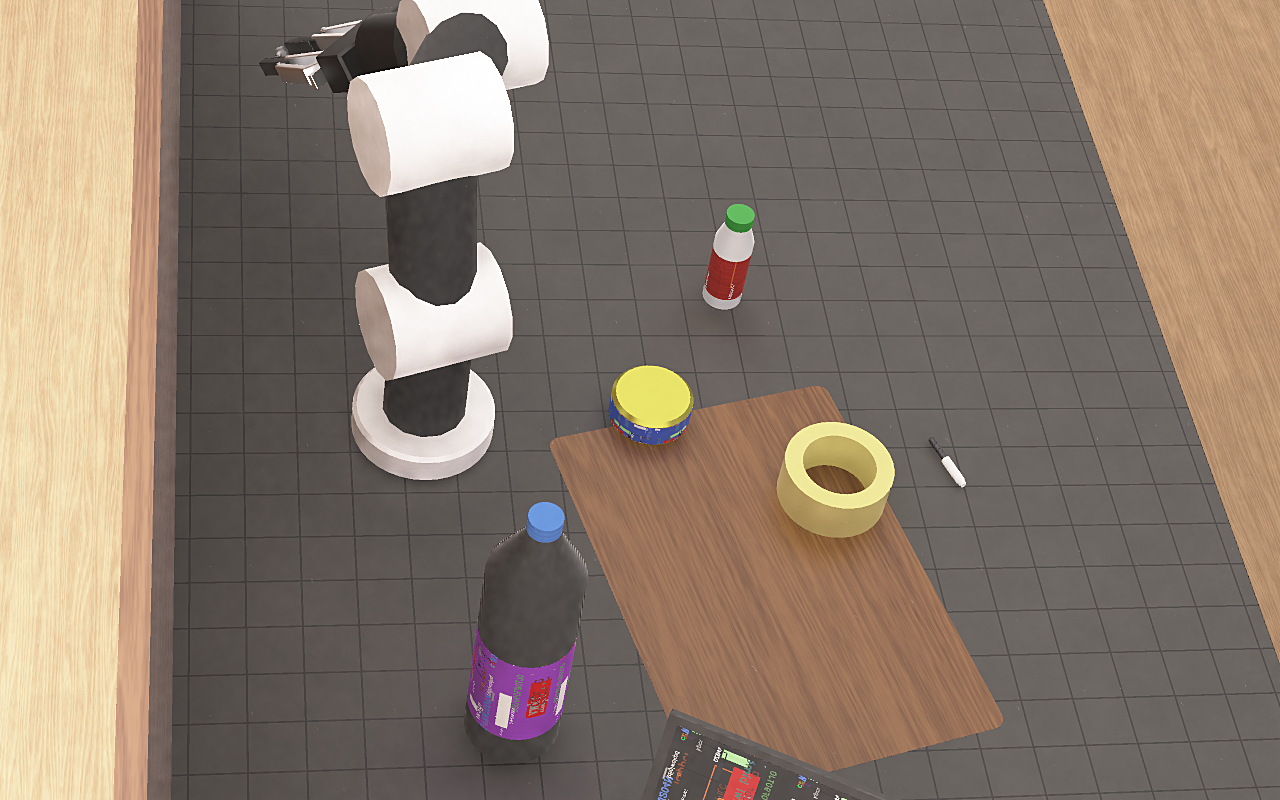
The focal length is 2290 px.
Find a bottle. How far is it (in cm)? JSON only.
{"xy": [525, 639], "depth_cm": 193.6}
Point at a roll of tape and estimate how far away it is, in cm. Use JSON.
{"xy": [826, 504], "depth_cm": 227.0}
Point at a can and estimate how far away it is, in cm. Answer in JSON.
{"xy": [650, 405], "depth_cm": 234.1}
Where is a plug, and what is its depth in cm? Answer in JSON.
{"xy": [948, 463], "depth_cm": 237.9}
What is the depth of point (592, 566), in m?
2.242
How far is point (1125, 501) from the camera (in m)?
2.389
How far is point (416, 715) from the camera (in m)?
2.104
